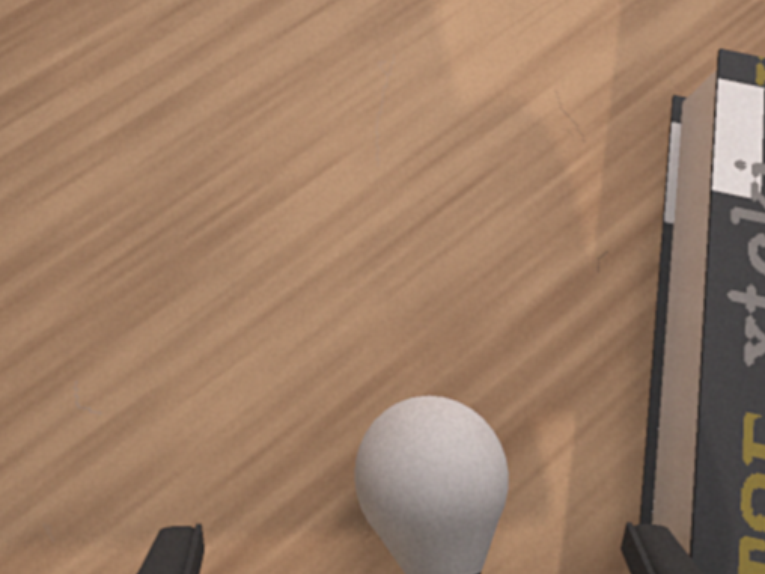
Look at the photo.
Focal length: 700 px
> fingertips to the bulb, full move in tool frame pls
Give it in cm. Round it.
0 cm to the right, 1 cm up and 0 cm back
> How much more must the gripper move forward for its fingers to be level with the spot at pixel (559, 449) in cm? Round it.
2 cm
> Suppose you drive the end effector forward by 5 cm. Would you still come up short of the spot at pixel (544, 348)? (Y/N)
N
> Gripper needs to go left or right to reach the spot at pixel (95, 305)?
left
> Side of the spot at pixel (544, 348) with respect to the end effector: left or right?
right
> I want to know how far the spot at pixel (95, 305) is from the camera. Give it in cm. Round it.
14 cm
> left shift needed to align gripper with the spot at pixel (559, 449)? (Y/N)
N
